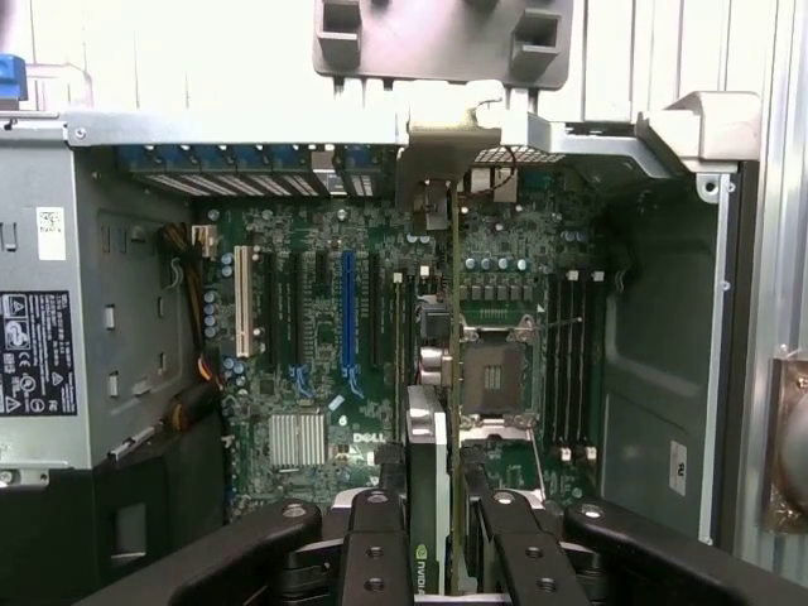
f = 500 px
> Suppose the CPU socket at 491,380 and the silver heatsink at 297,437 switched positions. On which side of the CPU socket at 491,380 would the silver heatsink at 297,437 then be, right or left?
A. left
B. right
B.
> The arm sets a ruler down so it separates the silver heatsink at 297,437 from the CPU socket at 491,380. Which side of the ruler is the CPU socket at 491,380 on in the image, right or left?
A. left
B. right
B.
